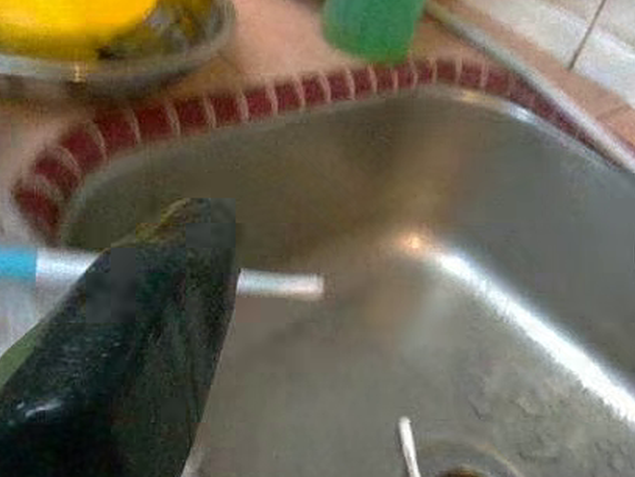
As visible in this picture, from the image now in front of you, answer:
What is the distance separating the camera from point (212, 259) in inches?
3.44

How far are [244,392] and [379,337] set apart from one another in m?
0.099

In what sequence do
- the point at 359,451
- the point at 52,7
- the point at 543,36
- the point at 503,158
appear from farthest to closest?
the point at 543,36 > the point at 503,158 > the point at 359,451 > the point at 52,7

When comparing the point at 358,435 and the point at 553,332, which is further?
the point at 553,332

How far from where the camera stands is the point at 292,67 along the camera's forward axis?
35.1 cm

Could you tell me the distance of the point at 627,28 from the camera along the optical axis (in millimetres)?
416

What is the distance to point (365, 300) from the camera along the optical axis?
44.2 centimetres

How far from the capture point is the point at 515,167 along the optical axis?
0.412 meters

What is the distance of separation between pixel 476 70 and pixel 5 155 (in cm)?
29.6

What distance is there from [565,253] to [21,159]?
326 mm

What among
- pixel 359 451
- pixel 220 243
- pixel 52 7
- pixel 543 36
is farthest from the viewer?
pixel 543 36

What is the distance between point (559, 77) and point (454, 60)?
8.5cm

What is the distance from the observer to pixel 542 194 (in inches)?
16.05

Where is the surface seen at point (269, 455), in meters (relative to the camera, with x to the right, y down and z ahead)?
(-0.025, 0.119, 0.358)

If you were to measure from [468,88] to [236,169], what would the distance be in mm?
174

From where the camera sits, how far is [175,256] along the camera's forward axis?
79mm

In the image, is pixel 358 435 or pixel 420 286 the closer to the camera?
pixel 358 435

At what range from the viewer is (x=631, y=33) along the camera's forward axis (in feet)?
1.361

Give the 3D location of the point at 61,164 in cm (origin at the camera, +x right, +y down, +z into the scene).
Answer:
(-9.9, -2.9, 25.4)

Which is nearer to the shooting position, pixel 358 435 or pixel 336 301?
pixel 358 435

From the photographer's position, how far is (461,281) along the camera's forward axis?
0.457 meters

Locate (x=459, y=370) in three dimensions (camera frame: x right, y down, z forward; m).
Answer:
(0.096, 0.088, 0.419)
